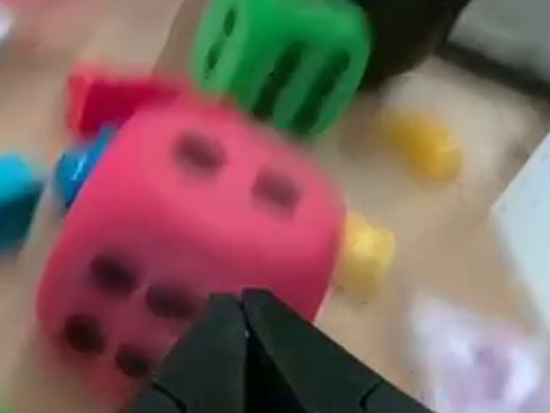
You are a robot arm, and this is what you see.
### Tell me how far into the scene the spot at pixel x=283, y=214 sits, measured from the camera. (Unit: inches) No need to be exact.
9 inches.

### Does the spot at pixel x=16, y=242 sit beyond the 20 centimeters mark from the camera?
Yes.

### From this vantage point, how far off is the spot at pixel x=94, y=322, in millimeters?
214 millimeters.

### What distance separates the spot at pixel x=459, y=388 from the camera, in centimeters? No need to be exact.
29 centimeters.

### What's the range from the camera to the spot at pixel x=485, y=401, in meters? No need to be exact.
0.30 meters.

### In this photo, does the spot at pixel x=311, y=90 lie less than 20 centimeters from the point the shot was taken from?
No.

